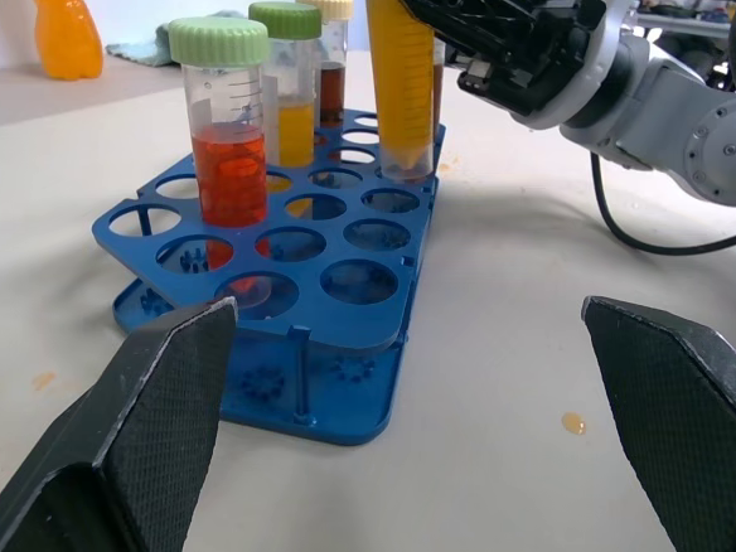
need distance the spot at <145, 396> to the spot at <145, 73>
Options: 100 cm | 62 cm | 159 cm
62 cm
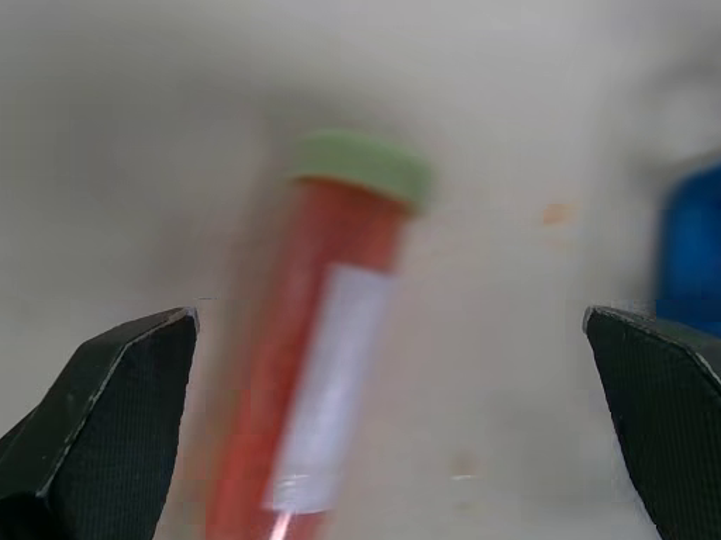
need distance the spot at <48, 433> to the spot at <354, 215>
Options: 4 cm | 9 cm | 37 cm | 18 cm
9 cm
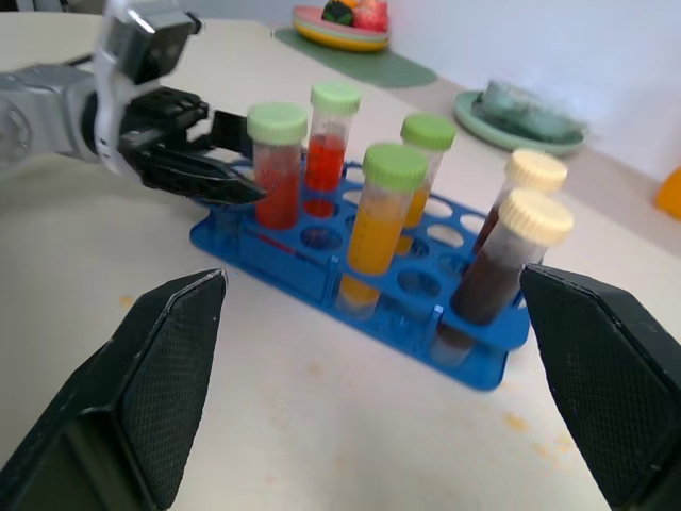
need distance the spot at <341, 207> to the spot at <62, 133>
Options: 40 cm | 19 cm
19 cm
